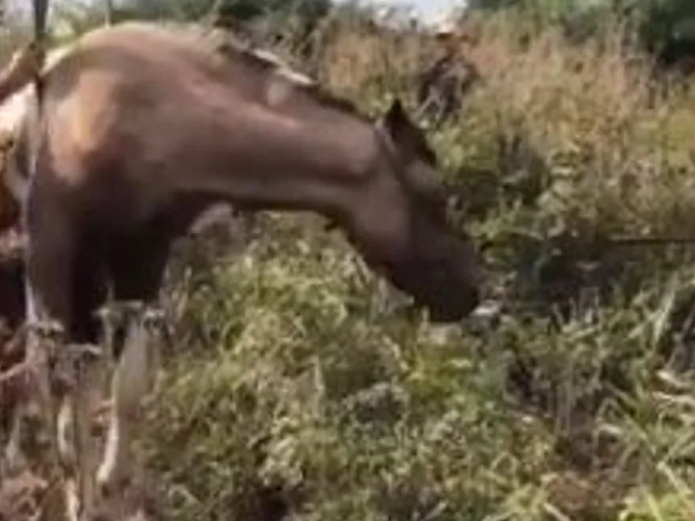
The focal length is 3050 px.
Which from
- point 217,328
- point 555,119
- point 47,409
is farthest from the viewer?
point 555,119

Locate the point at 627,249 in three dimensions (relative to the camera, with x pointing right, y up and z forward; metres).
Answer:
(0.90, 0.04, 9.89)

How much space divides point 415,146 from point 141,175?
80cm

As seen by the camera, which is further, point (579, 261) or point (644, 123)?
point (644, 123)

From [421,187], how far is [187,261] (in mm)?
1487

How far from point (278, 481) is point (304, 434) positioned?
0.15 m

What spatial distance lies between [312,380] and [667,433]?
1102mm

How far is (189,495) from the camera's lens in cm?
854

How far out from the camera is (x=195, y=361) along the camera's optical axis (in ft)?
31.0

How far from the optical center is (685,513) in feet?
24.6

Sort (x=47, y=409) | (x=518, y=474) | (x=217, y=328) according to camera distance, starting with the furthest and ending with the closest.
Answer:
(x=217, y=328) > (x=518, y=474) > (x=47, y=409)

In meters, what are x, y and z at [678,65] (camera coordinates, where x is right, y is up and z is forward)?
(1.98, 1.17, 18.32)

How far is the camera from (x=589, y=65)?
14248mm

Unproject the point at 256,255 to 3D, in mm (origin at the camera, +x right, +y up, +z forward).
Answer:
(-302, 18, 10098)

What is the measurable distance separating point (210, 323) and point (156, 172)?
3.31 ft

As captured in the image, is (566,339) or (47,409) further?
(566,339)

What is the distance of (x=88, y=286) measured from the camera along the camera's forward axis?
8.96 metres

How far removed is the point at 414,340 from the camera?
8.84 m

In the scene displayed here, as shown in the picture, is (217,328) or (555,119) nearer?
(217,328)

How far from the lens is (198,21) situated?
11840 mm

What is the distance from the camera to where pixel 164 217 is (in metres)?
8.91

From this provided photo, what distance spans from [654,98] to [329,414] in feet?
17.5

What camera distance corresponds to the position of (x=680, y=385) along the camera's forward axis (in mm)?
8587
